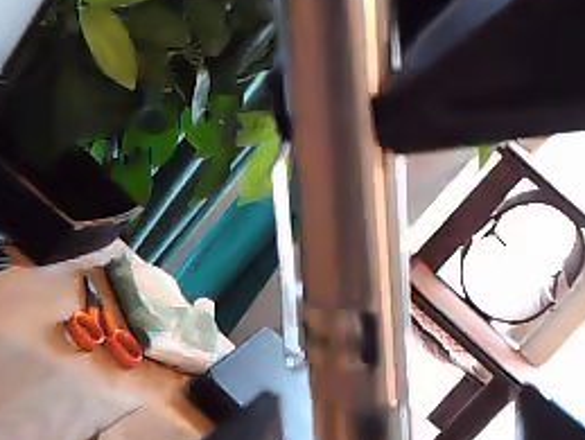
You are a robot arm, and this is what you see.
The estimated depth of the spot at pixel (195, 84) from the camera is 0.70 metres.
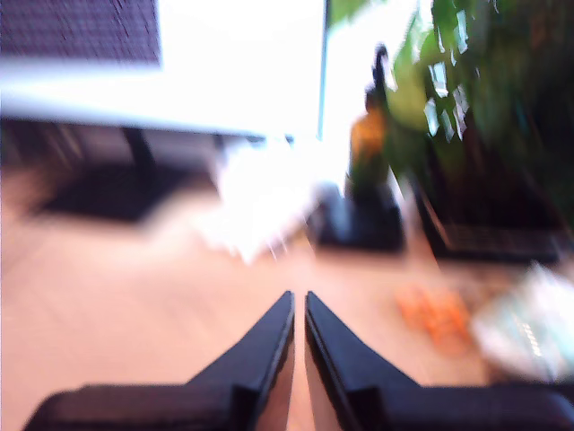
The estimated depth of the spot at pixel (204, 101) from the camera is 0.40 metres.
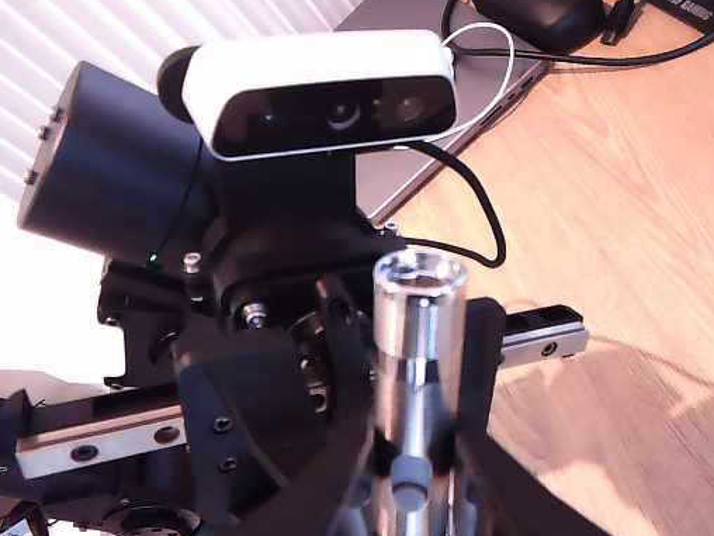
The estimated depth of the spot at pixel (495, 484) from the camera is 0.09 metres.
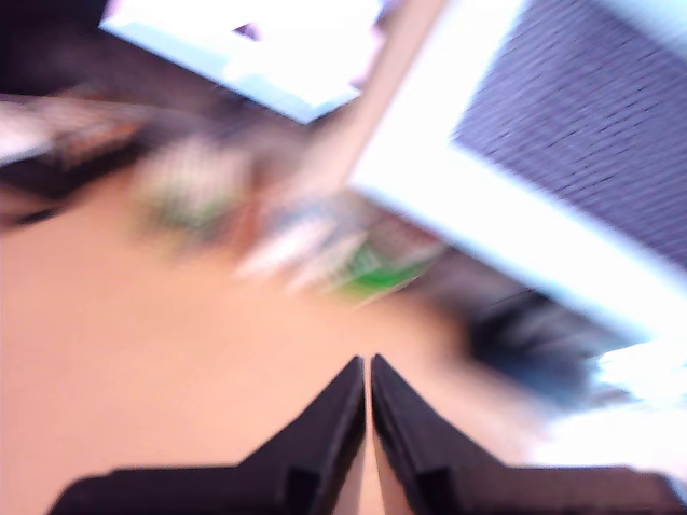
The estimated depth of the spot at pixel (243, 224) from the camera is 0.48 metres.
